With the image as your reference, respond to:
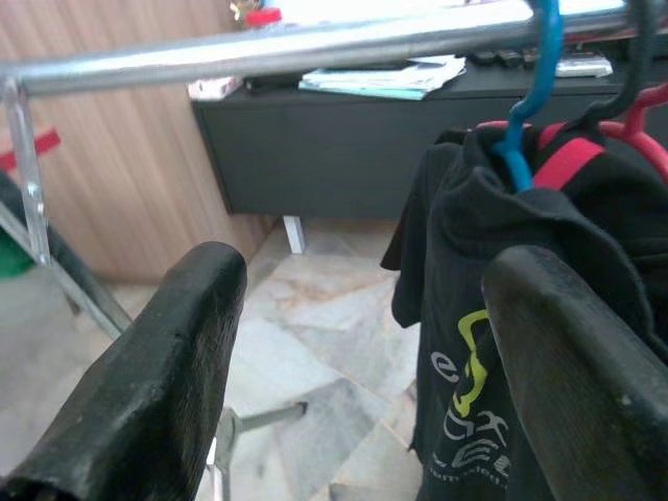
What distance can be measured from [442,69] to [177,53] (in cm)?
81.6

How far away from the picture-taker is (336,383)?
3.207 feet

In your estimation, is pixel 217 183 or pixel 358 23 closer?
pixel 358 23

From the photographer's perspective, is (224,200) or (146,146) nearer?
(146,146)

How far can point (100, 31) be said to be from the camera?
78.8cm

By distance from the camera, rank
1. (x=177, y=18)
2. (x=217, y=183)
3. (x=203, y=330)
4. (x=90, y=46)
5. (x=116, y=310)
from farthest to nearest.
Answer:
(x=217, y=183), (x=177, y=18), (x=90, y=46), (x=116, y=310), (x=203, y=330)

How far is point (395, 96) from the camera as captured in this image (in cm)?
86.7

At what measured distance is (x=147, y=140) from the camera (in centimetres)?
91.2

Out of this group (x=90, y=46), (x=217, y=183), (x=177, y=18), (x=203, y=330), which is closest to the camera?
(x=203, y=330)

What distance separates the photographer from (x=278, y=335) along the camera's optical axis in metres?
1.113

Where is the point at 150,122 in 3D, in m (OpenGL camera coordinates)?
(-0.402, 0.289, -0.904)

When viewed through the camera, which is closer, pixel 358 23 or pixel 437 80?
pixel 358 23

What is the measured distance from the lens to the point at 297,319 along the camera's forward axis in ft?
3.771

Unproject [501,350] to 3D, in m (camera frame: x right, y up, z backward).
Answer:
(0.039, -0.022, -0.096)

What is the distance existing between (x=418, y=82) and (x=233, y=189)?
0.571 m

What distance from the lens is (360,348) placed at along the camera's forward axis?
104.8cm

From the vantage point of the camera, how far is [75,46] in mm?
820

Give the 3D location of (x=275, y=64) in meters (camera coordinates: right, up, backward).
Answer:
(-0.030, 0.097, -0.211)

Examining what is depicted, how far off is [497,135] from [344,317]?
937mm

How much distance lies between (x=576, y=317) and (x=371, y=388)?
3.065ft

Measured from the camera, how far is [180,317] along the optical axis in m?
0.069

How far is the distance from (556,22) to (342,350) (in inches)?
37.15

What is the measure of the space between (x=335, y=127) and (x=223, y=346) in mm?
921
